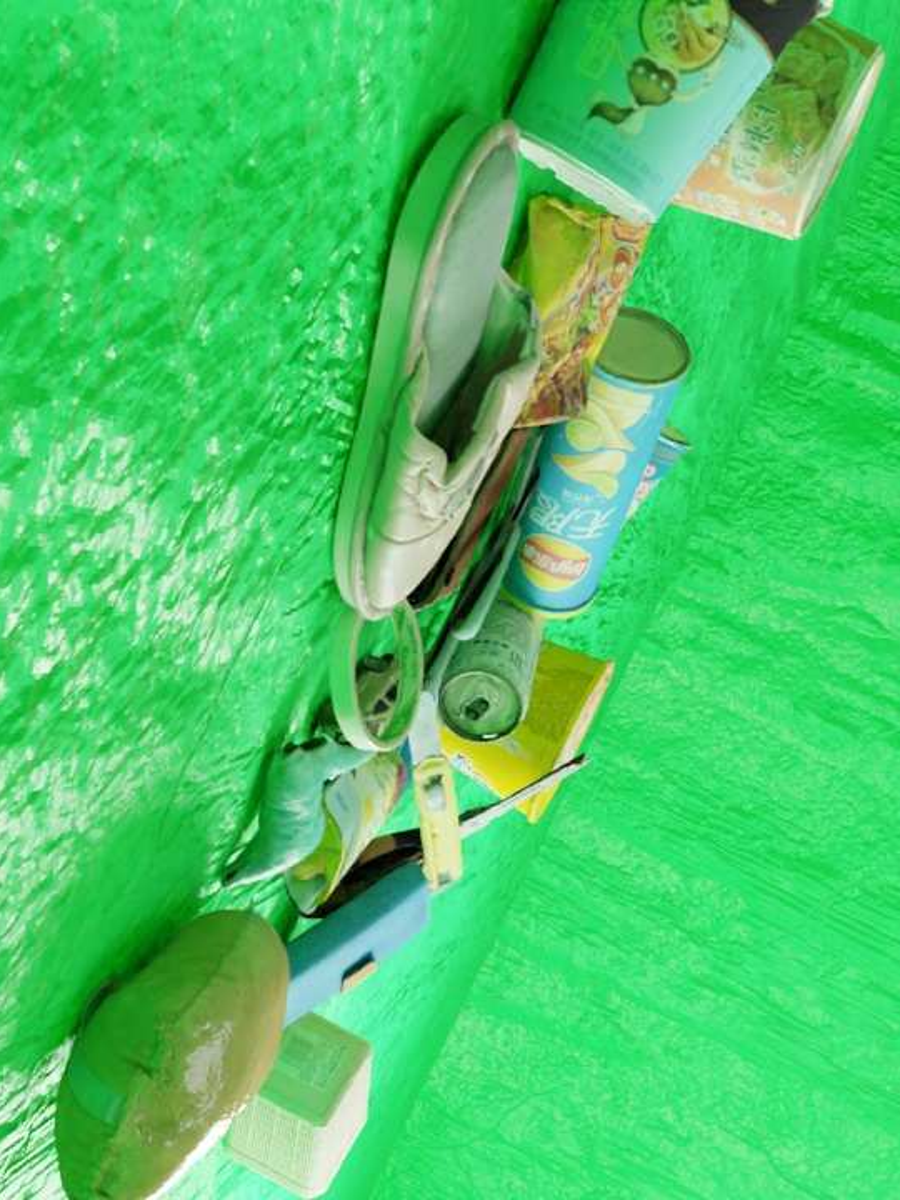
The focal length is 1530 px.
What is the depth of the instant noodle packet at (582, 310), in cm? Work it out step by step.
Edge pixels: (594, 207), (520, 427)
Actual size across the line of sight ≈ 12.2 cm
Size in pixels = √((594 - 520)² + (427 - 207)²) = 232 px
Distance = focal length × actual size / size in pixels = 1530 × 12.2 / 232 = 80.5 cm
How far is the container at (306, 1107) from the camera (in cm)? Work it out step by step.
Edge pixels: (350, 1032), (266, 1178)
Actual size across the line of sight ≈ 12.6 cm
Size in pixels = √((350 - 266)² + (1178 - 1032)²) = 168 px
Distance = focal length × actual size / size in pixels = 1530 × 12.6 / 168 = 114.8 cm
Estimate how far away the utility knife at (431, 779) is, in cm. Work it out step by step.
Edge pixels: (422, 692), (447, 887)
Actual size across the line of sight ≈ 12.6 cm
Size in pixels = √((447 - 422)² + (887 - 692)²) = 197 px
Distance = focal length × actual size / size in pixels = 1530 × 12.6 / 197 = 97.9 cm
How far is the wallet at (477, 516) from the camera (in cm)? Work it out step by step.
Edge pixels: (534, 428), (424, 607)
Actual size across the line of sight ≈ 12.0 cm
Size in pixels = √((534 - 424)² + (607 - 428)²) = 210 px
Distance = focal length × actual size / size in pixels = 1530 × 12.0 / 210 = 87.4 cm
